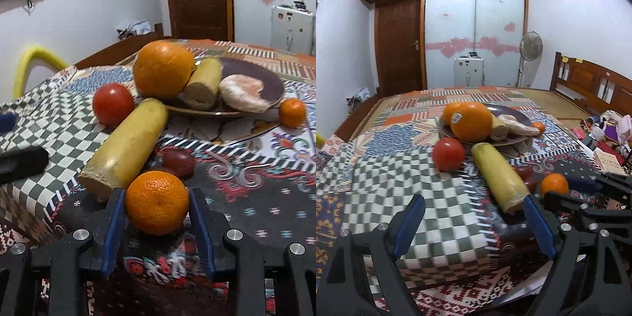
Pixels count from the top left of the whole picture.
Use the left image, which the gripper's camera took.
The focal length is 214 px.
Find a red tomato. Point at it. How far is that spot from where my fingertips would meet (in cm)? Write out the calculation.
Where the fingertips would meet: at (156, 202), depth ≈ 12.9 cm
Red tomato: at (113, 103), depth ≈ 21.7 cm
Forward = object depth - fingertip depth = 21.7 - 12.9 = 8.8 cm
Right of the fingertips ≈ -4.5 cm
Down from the fingertips ≈ -7.8 cm
Total distance = √(forward² + right² + down²) = √(8.8² + (-4.5)² + (-7.8)²) = 12.6 cm
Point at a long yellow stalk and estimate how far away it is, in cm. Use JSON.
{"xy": [126, 144], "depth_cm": 15.4}
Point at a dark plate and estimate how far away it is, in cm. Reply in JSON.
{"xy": [273, 83], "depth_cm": 23.6}
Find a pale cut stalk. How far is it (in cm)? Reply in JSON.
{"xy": [203, 83], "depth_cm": 20.6}
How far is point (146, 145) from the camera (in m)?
0.166
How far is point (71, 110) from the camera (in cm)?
29.5
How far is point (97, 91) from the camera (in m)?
0.227
